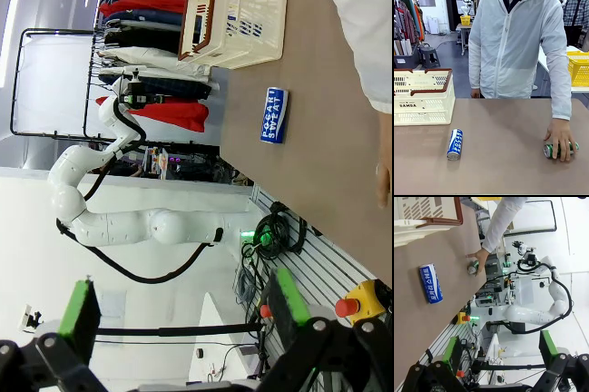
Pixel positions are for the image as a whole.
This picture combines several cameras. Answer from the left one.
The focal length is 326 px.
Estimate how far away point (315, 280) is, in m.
0.808
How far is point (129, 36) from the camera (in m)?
2.007
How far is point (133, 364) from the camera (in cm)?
225.1
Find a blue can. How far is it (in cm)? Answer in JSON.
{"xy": [274, 116], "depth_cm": 74.7}
